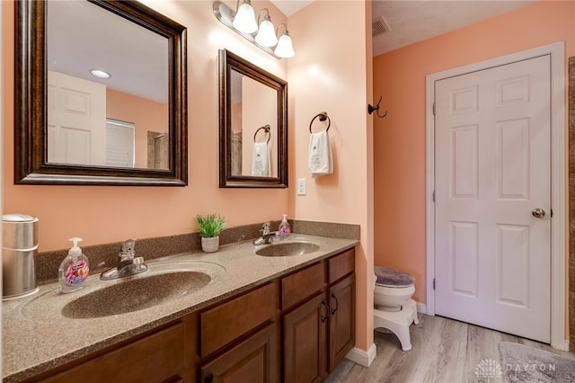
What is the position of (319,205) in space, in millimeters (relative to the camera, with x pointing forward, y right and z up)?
(1958, 228, -100)

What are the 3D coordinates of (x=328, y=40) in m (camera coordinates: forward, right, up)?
(1.92, 0.29, 1.06)

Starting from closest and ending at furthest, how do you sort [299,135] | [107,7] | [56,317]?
[56,317] < [107,7] < [299,135]

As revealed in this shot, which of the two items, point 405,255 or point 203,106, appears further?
point 405,255

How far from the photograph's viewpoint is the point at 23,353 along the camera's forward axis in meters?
0.61

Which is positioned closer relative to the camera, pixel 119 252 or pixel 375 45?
pixel 119 252

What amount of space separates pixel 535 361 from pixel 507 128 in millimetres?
1586

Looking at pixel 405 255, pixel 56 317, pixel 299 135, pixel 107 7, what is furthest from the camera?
pixel 405 255

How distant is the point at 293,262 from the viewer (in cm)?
128

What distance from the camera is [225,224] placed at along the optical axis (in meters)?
1.66

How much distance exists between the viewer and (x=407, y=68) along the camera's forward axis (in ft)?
8.45

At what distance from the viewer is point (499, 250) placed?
2143mm

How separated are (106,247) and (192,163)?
0.57 metres

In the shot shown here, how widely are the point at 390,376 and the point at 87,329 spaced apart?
5.51ft

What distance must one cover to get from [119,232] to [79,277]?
28cm

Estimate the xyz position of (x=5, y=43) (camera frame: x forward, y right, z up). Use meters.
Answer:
(0.95, -0.98, 0.51)

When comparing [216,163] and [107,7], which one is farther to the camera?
[216,163]

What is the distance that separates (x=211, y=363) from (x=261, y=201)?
1119 millimetres

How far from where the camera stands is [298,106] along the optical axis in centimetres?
206

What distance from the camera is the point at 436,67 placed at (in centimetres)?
243

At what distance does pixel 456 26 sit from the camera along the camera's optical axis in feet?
7.50

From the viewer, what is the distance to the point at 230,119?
164cm

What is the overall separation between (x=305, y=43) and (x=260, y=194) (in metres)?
1.18
